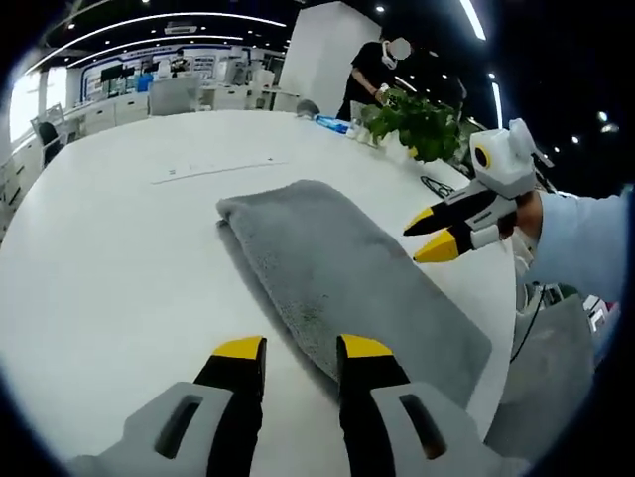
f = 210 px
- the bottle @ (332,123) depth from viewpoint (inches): 32
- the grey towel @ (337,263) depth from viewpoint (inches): 8
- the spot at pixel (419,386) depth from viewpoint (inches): 2
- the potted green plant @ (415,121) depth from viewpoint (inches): 22
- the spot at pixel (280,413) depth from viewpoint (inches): 5
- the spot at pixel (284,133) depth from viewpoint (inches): 24
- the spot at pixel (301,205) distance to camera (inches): 10
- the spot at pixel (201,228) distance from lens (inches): 9
